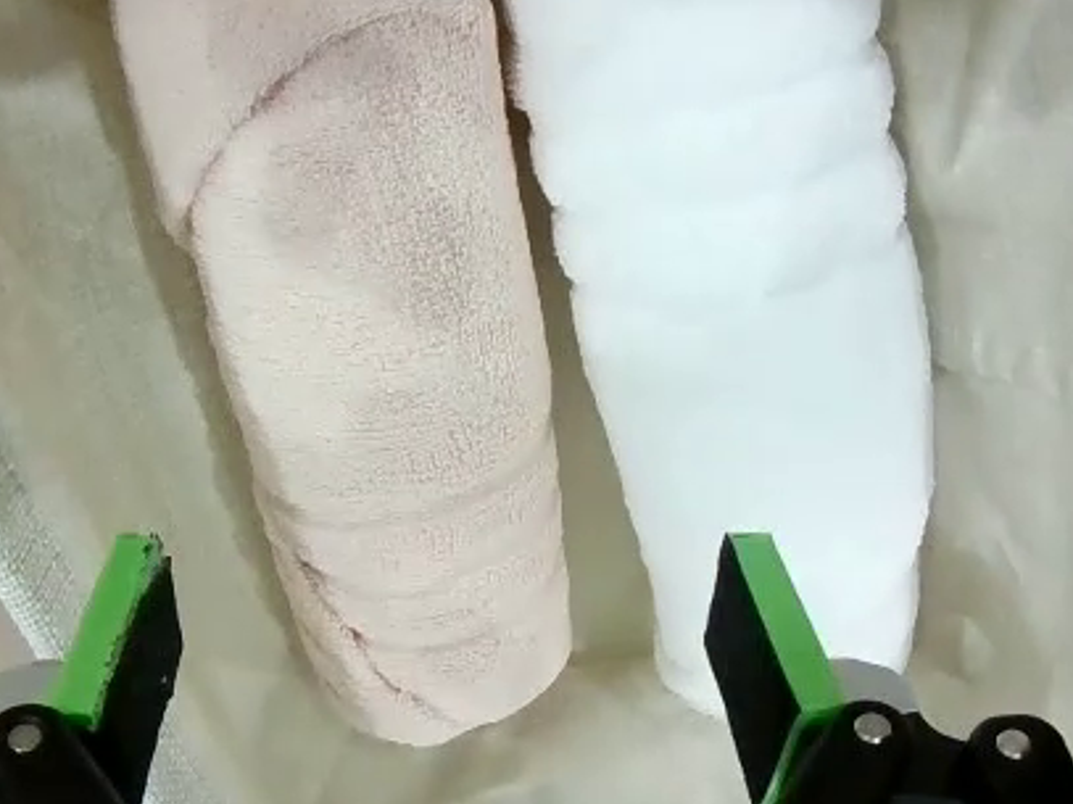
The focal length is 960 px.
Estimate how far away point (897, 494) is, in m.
0.210
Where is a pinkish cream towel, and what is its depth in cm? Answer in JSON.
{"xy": [362, 288], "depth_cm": 17.9}
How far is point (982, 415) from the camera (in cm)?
21.1
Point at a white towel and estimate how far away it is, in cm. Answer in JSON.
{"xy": [731, 235], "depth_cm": 16.9}
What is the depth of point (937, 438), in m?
0.229
